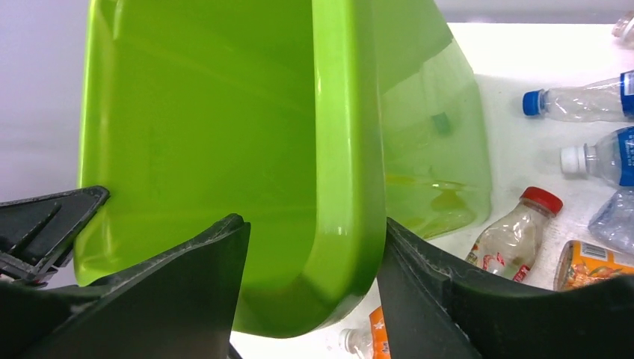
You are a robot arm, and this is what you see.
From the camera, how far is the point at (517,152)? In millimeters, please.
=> 419 millimeters.
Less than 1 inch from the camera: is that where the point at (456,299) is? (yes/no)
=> No.
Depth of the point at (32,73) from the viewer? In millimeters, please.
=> 412 millimeters.
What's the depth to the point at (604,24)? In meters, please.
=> 0.396 meters.
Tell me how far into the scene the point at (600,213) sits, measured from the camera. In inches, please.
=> 12.6 inches.
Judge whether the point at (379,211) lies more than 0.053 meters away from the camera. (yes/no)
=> Yes.
